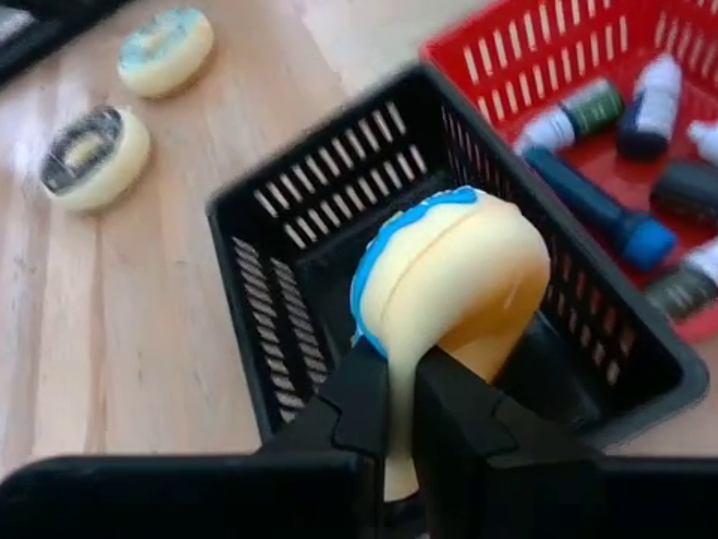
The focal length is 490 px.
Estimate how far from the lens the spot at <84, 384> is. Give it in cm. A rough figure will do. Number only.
26
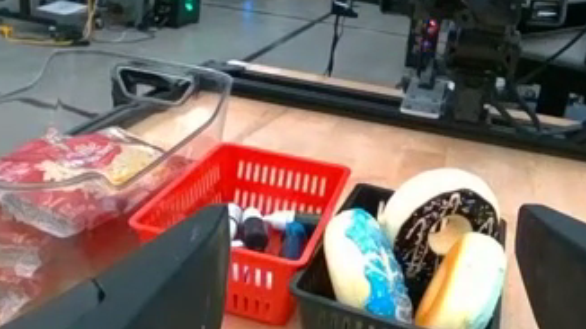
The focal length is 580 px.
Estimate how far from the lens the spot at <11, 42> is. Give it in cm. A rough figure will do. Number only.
407
